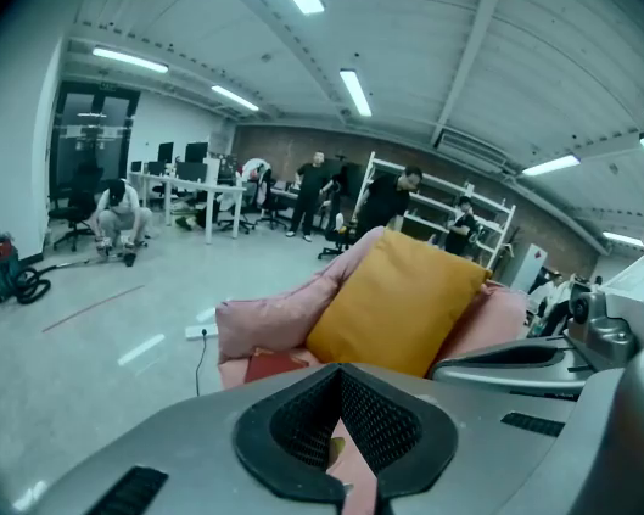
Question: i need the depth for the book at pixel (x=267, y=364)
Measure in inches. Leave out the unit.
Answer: 16.3

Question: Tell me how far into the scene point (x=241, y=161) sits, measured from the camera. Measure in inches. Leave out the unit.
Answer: 187.9

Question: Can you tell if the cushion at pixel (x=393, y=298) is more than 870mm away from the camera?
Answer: no

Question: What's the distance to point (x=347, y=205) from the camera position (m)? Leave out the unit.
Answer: 3.839

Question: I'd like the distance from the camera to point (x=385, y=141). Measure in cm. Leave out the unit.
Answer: 362.1

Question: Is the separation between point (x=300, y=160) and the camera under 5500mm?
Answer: yes

